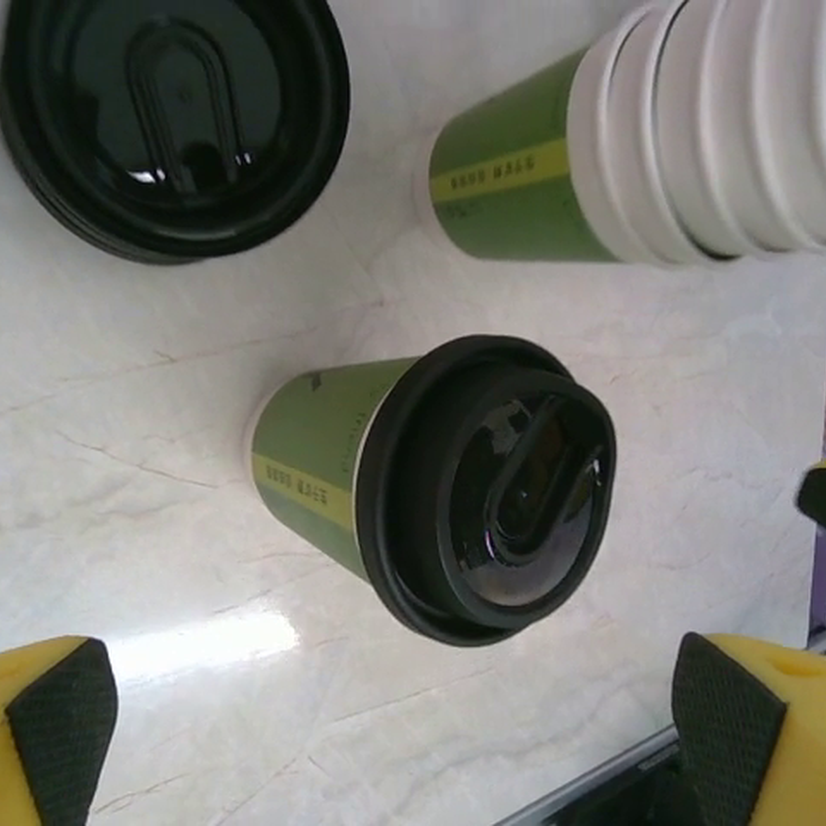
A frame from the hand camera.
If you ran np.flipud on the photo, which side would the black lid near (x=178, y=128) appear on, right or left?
left
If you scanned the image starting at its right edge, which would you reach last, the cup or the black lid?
the black lid
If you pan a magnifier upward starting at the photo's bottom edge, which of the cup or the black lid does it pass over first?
the cup
